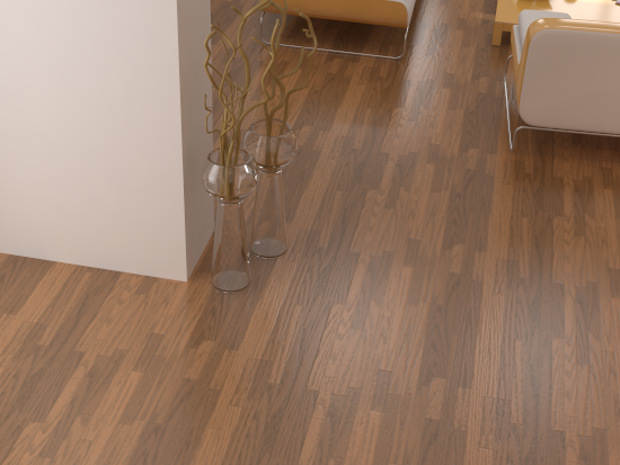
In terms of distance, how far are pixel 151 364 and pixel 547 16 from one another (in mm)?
2770

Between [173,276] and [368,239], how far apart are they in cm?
80

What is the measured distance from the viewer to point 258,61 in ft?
17.6

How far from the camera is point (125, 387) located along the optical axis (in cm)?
330

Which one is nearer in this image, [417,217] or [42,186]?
[42,186]

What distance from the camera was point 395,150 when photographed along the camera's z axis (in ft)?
15.2

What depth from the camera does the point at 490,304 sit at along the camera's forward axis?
12.2ft

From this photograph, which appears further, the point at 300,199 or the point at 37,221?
the point at 300,199

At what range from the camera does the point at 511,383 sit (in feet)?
11.0

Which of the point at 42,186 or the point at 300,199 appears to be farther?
the point at 300,199

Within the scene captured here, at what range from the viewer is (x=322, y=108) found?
16.2ft

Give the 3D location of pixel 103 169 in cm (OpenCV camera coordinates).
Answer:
(-73, -22, 356)

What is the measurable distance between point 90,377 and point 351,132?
1935mm

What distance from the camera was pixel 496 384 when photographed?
3.36m

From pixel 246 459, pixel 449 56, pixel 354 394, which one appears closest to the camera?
pixel 246 459

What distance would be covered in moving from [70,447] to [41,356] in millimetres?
439

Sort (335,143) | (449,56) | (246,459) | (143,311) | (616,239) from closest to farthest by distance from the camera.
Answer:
(246,459)
(143,311)
(616,239)
(335,143)
(449,56)

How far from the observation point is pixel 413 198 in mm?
4287

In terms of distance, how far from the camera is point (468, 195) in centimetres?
433

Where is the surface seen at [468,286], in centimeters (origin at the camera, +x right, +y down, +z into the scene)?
(60, 21, 379)

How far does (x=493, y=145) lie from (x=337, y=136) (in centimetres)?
74

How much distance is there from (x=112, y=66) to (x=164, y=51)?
0.65 ft

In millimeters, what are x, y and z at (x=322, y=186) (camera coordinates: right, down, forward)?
(57, -202, 4347)
